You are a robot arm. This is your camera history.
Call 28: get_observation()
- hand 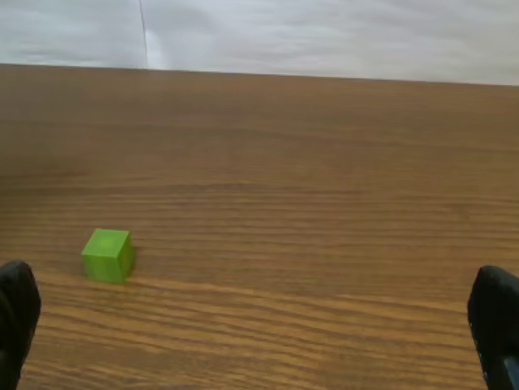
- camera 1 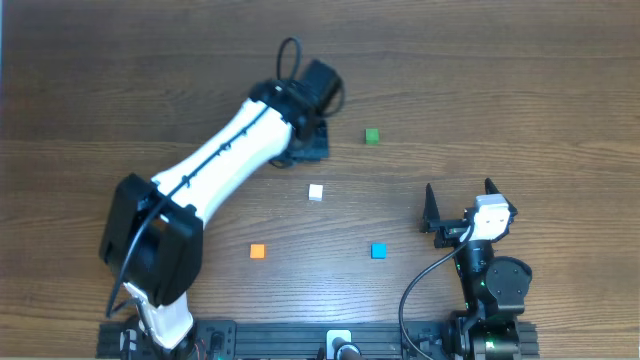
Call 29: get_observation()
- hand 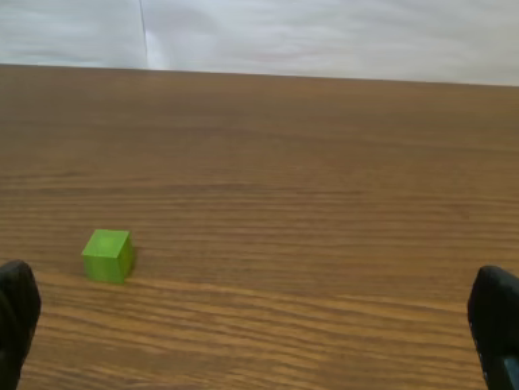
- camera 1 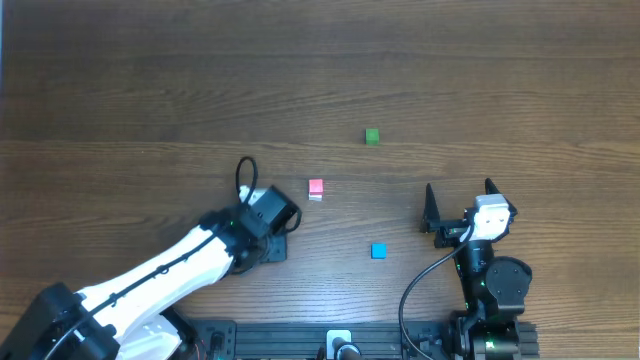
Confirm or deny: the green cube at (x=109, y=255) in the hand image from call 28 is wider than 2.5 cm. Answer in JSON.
{"value": true}
